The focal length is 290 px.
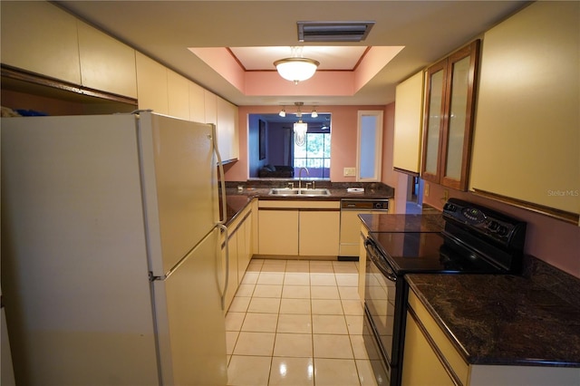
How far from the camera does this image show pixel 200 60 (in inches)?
79.4

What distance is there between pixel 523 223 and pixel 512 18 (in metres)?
0.93

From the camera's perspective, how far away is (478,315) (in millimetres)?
1071

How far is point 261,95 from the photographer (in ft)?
10.9

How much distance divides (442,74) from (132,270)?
6.72 feet

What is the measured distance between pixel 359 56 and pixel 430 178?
4.67ft

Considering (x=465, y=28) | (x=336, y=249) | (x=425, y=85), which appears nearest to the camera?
(x=465, y=28)

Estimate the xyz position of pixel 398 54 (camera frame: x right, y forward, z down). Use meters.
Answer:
(0.70, 1.88, -0.89)

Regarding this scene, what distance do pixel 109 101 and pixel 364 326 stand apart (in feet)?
7.31

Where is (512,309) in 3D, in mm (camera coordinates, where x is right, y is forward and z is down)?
(857, 1121, 448)

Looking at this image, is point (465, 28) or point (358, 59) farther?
point (358, 59)

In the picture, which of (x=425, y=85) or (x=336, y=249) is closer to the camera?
(x=425, y=85)

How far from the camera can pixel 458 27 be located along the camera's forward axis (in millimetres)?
1462

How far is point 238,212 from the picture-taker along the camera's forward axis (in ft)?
9.25

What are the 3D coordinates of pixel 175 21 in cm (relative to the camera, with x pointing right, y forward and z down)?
(-55, 140, -83)

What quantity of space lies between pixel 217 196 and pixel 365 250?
4.31 ft

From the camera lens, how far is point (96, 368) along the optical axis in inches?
43.4

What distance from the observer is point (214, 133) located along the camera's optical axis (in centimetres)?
152

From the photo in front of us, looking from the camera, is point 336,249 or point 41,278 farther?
point 336,249

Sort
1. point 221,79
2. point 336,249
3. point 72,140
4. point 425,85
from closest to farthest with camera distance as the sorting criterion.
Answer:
point 72,140 < point 425,85 < point 221,79 < point 336,249

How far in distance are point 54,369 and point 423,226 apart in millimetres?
2281

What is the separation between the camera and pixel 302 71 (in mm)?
2264

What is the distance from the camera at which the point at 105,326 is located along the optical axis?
107cm
